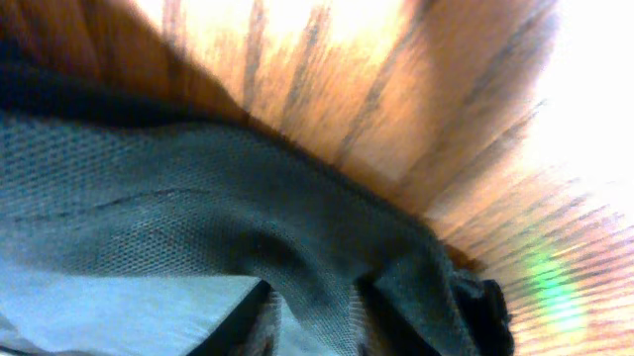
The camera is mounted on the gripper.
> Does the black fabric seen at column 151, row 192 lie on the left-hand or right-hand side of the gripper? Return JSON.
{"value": "left"}
